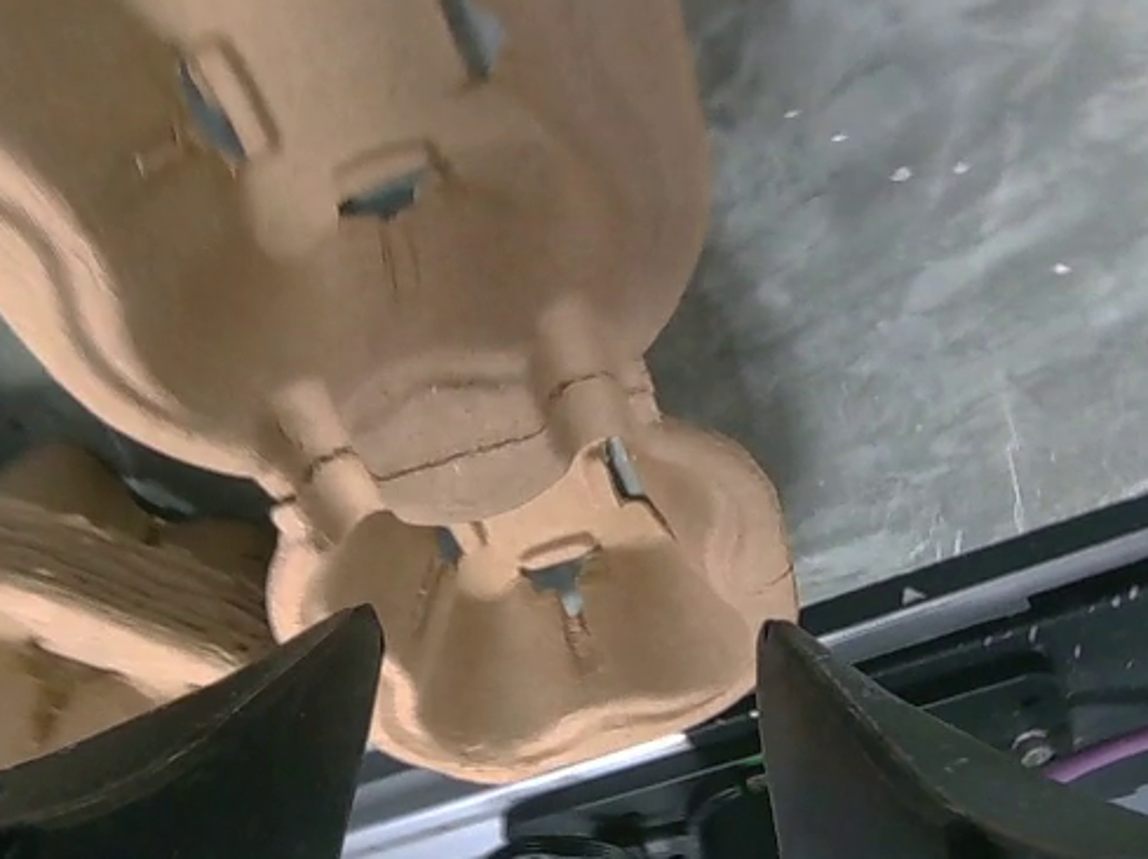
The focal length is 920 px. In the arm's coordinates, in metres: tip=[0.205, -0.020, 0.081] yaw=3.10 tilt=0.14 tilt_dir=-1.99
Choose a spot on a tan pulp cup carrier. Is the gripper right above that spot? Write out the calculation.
Tan pulp cup carrier: at (341, 221)
Spot straight below the gripper: (564, 500)
Error right in the image ≈ -0.041 m
Error up in the image ≈ 0.039 m
Image right, in the arm's axes = (cos(yaw), sin(yaw)) = (cos(3.10), sin(3.10)) = (-0.999, 0.042)
Image up, in the arm's axes = (-sin(yaw), cos(yaw)) = (-0.042, -0.999)
Move = error right × image right + error up × image up = -0.041 × (-0.999, 0.042) + 0.039 × (-0.042, -0.999) = (0.039, -0.041) m
Target = tip + move = (0.205, -0.020) + (0.039, -0.041) = (0.244, -0.061) m
Length of the move = √(0.039² + (-0.041)²) = 0.057 m
Lined up (within 0.02 m)? 0.057 ≥ 0.02, so no
